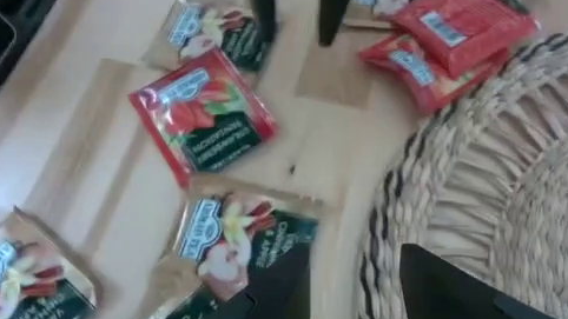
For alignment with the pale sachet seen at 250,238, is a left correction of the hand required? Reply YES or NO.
YES

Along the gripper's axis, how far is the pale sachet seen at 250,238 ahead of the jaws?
8.3 centimeters

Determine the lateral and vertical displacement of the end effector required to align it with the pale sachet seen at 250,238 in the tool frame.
4.7 centimeters to the left and 3.7 centimeters down

